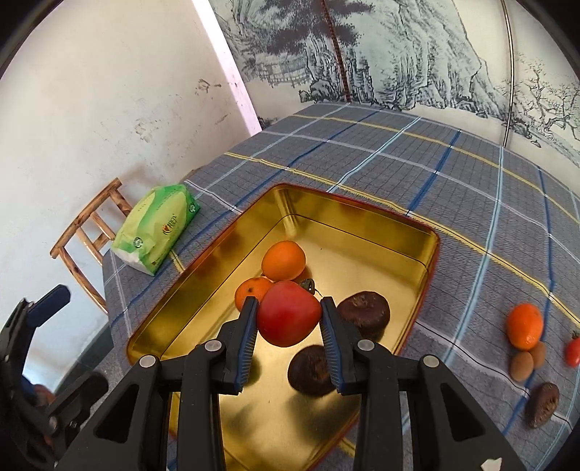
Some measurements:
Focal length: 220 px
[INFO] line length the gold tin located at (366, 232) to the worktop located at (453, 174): 19.3 centimeters
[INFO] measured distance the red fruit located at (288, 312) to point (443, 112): 63.7 centimeters
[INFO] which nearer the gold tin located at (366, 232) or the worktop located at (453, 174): the gold tin
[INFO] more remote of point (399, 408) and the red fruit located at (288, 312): the red fruit located at (288, 312)
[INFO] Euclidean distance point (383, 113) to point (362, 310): 48.9 centimeters
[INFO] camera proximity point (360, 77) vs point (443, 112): point (443, 112)
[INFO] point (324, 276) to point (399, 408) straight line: 16.2 centimeters
